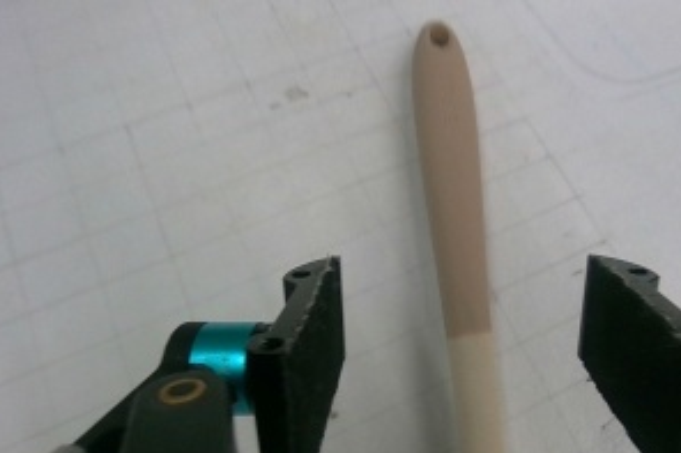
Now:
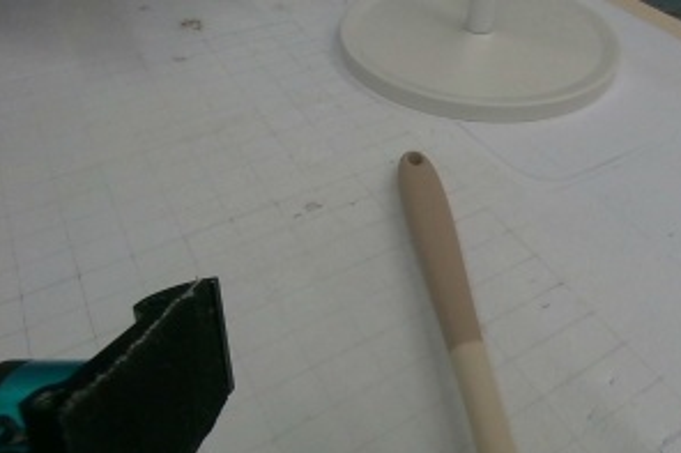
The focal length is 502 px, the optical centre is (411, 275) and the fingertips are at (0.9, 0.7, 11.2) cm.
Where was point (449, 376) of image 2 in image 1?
[444, 362]
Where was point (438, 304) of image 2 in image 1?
[441, 266]
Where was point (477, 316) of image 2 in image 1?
[488, 278]
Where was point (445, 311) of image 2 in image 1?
[448, 278]
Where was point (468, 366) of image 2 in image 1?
[468, 363]
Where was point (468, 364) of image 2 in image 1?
[468, 360]
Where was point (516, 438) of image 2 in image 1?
[512, 445]
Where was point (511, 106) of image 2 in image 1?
out of view
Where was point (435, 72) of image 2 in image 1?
out of view
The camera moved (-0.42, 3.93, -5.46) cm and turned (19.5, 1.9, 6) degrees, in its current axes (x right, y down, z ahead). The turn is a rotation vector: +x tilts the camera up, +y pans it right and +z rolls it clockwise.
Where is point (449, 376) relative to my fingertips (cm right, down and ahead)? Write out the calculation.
In image 1: (444, 362)
Lens distortion: small
Corrected for the turn = (444, 362) rotated by (-19.5, -1.9, -6) degrees = (450, 553)
Parallax in y = 553 − 376 = 177 px
Pixels from centre = 553 − 275 = 278 px
Depth = (focal length × move down − pixels from centre × move ahead) ÷ parallax = (502 × 3.93 − 278 × (-5.46)) ÷ 177 = (1972.86 − (-1517.88)) ÷ 177 = 3490.74 ÷ 177 = 19.7 cm
Right of the camera = (x − centre x) × depth ÷ focal length = (449 − 411) × 19.7 ÷ 502 = 1.5 cm
Down from the camera = (y − centre y) × depth ÷ focal length = (376 − 275) × 19.7 ÷ 502 = 4.0 cm
Offset = (right, down, depth) − fingertips = (1.5, 4.0, 19.7) − (0.9, 0.7, 11.2) = (0.6, 3.3, 8.5) cm
Between the fingers? no
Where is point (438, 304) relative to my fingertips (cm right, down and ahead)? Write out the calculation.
In image 1: (441, 266)
Lens distortion: small
Corrected for the turn = (441, 266) rotated by (-19.5, -1.9, -6) degrees = (434, 440)
Parallax in y = 440 − 304 = 136 px
Pixels from centre = 440 − 275 = 165 px
Depth = (focal length × move down − pixels from centre × move ahead) ÷ parallax = (502 × 3.93 − 165 × (-5.46)) ÷ 136 = (1972.86 − (-900.9)) ÷ 136 = 2873.76 ÷ 136 = 21.1 cm
Right of the camera = (x − centre x) × depth ÷ focal length = (438 − 411) × 21.1 ÷ 502 = 1.1 cm
Down from the camera = (y − centre y) × depth ÷ focal length = (304 − 275) × 21.1 ÷ 502 = 1.2 cm
Offset = (right, down, depth) − fingertips = (1.1, 1.2, 21.1) − (0.9, 0.7, 11.2) = (0.2, 0.5, 9.9) cm
Between the fingers? no
